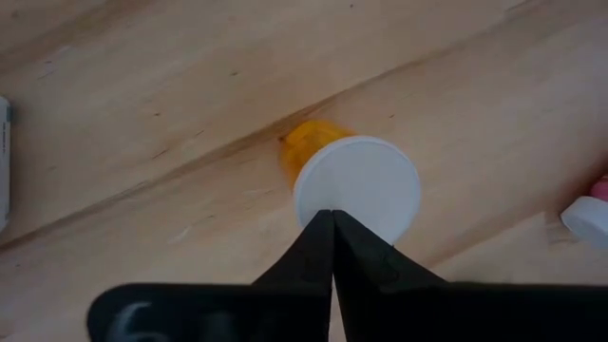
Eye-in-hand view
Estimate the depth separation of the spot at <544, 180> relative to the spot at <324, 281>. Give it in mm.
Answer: Roughly 135 mm.
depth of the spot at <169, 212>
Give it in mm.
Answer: Roughly 157 mm.
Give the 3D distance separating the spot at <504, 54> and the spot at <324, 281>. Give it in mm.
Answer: Roughly 168 mm.
